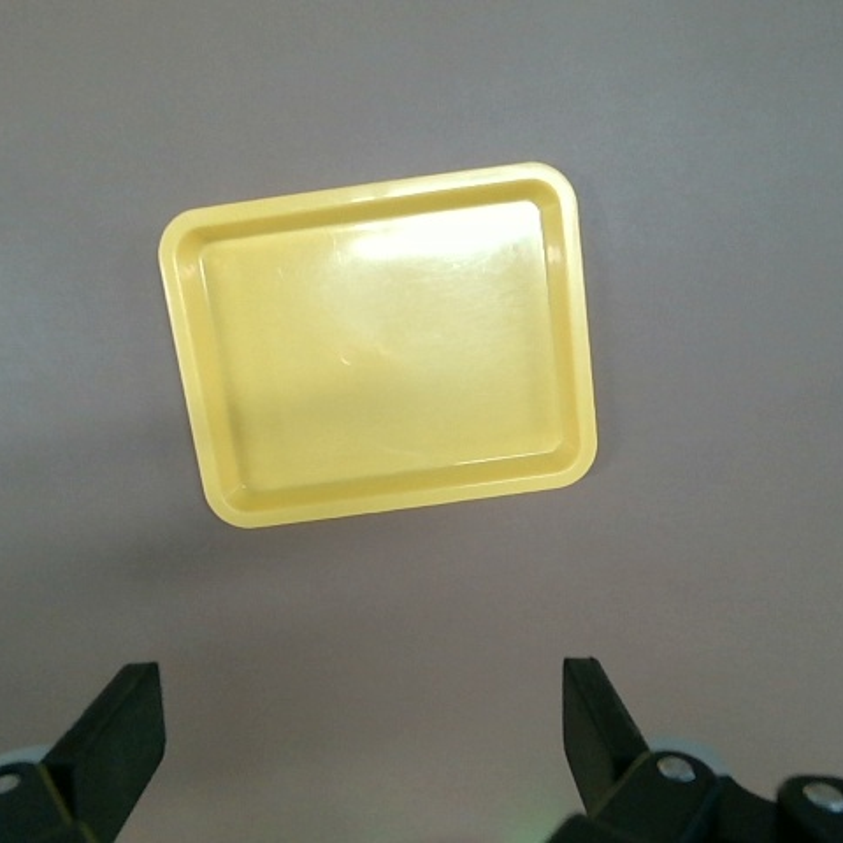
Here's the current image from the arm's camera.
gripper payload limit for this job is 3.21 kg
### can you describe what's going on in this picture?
a shallow yellow tray with rounded corners sits on a plain grey surface, tilted a little. two dark gripper fingers poke in from the bottom corners, and light is reflecting off the tray.

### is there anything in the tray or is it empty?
the tray is empty.

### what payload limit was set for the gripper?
3.21 kg

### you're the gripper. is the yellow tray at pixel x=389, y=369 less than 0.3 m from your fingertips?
no

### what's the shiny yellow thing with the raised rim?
a shallow tray

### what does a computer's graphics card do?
it handles the work of drawing images and video for the screen.

